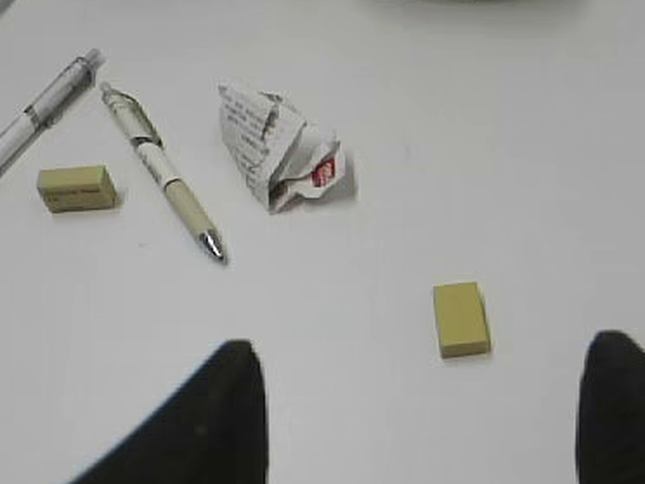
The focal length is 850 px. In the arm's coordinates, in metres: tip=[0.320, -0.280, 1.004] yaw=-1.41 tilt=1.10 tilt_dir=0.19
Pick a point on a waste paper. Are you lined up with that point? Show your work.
Waste paper: at (278, 148)
Spot straight below the gripper: below the picture
Error right in the picture ~ -0.077 m
Error up in the picture ~ 0.237 m
Picture right, in the arm's axes = (cos(yaw), sin(yaw)) = (cos(-1.41), sin(-1.41)) = (0.160, -0.987)
Picture up, in the arm's axes = (-sin(yaw), cos(yaw)) = (0.987, 0.160)
Move = error right * picture right + error up * picture up = -0.077 * (0.160, -0.987) + 0.237 * (0.987, 0.160) = (0.222, 0.114) m
New position = tip + move = (0.320, -0.280) + (0.222, 0.114) = (0.542, -0.166) m
Distance to move = sqrt(0.222**2 + 0.114**2) = 0.250 m
Lined up (within 0.02 m)? 0.250 >= 0.02, so no
